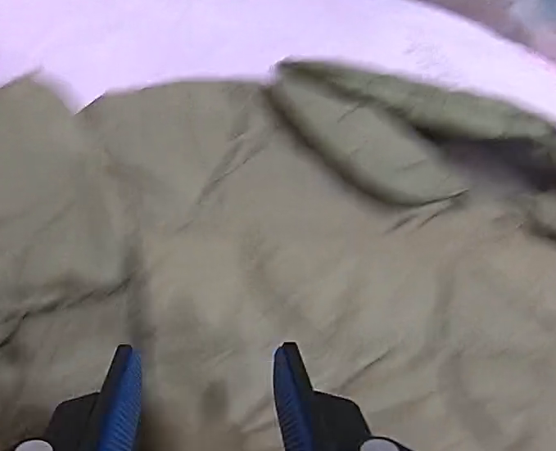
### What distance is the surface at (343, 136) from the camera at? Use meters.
About 0.288 meters.

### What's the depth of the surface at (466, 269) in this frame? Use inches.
Its depth is about 9.7 inches.

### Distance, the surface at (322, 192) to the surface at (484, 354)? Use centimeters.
roughly 11.7 centimeters

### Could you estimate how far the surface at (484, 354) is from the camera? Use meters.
It's about 0.211 meters away.

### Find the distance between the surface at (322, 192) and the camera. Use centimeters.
Roughly 26.5 centimeters from the viewpoint.

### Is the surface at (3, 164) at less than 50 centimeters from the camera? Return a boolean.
true

